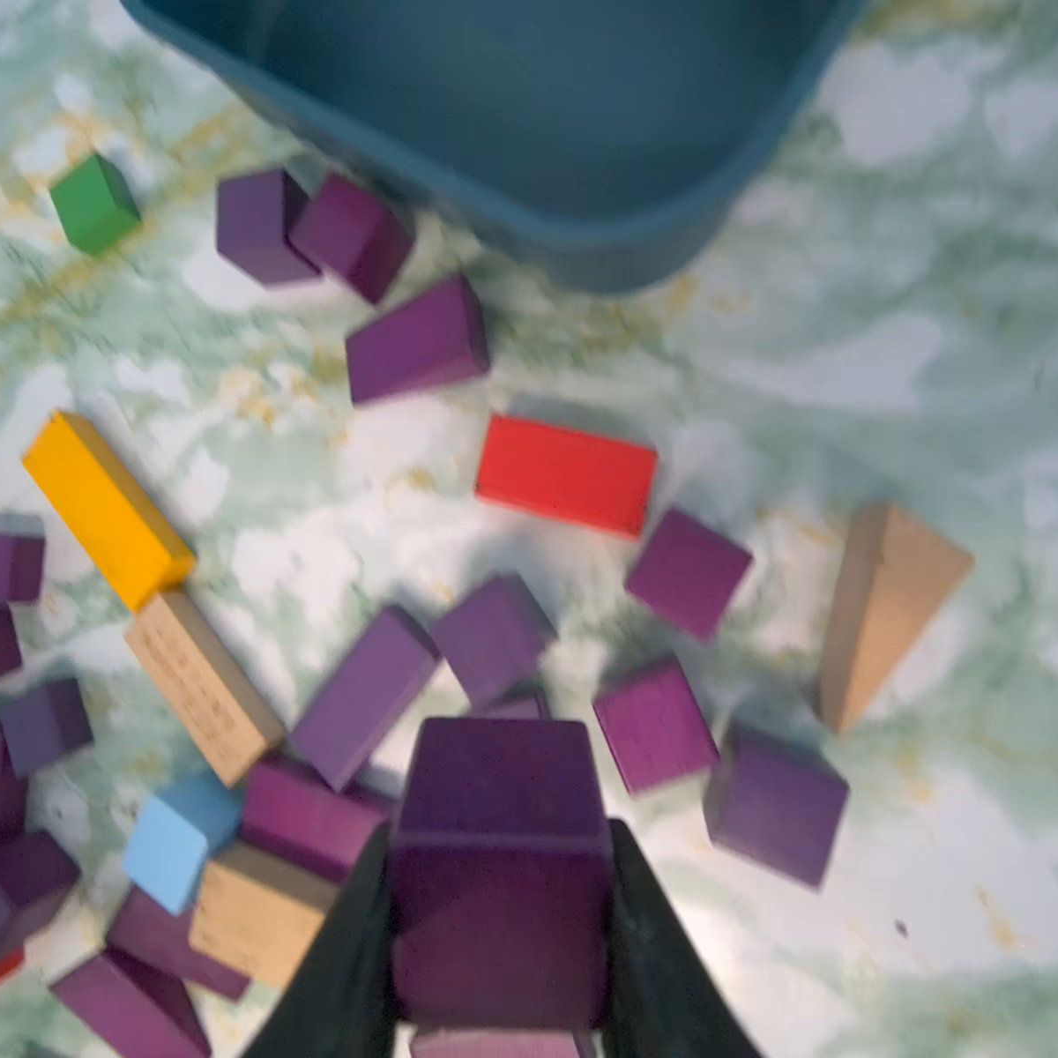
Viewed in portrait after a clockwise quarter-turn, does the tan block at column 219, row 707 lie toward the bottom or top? Top.
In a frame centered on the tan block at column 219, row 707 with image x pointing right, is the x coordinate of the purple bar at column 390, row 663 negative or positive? Positive.
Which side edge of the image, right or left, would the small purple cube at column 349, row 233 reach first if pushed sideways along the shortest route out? Left.
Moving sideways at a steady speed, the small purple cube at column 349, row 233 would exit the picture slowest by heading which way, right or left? Right.
